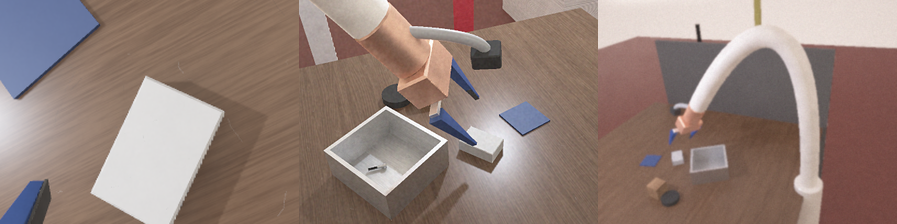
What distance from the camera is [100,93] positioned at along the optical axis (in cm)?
19.7

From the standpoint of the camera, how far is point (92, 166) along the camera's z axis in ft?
0.640

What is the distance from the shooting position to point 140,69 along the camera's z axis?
0.636ft

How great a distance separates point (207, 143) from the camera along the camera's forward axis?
0.538 feet

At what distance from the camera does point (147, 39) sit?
19.4cm
